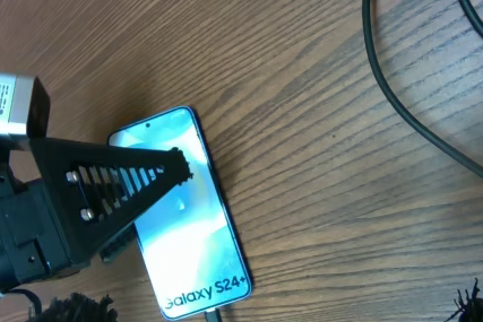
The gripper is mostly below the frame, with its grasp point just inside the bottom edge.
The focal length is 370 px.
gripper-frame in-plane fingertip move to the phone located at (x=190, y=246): left by 0.075 m / down by 0.097 m
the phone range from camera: 0.290 m
